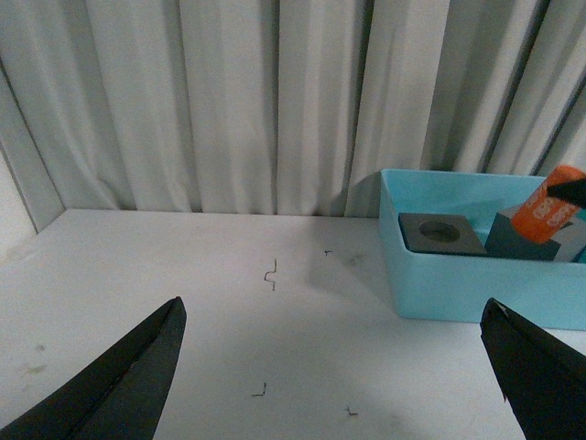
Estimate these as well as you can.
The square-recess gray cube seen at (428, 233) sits forty-one centimetres from the gripper's fingertips.
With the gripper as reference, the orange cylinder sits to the right.
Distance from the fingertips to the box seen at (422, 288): thirty-five centimetres.
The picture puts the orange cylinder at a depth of forty-two centimetres.
